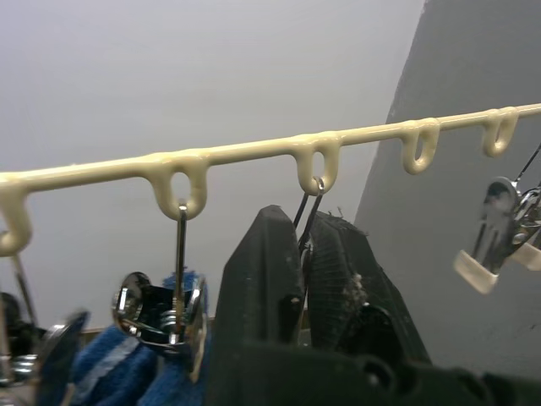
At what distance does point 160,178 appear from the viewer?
97 mm

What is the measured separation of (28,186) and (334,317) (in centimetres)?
8.3

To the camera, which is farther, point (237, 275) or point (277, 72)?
point (277, 72)

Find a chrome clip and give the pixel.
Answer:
(160,309)

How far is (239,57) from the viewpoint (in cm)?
76.0

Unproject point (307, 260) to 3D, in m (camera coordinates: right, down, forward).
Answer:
(0.010, 0.015, 0.088)

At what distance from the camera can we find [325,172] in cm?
11.6

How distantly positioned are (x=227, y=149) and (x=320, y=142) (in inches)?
1.19

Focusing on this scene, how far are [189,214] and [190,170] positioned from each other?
0.056 feet

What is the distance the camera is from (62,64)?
67.0 centimetres

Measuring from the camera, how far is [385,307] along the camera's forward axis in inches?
2.55

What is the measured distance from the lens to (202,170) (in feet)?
0.330

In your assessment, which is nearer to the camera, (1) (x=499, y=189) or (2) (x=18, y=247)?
(2) (x=18, y=247)

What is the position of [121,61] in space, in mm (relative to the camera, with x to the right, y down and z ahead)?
(-309, -303, 697)

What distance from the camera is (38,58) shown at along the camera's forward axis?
2.149ft

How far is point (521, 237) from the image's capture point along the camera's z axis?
0.146 meters

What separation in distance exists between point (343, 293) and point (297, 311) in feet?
0.033

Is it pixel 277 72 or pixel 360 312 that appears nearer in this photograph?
pixel 360 312
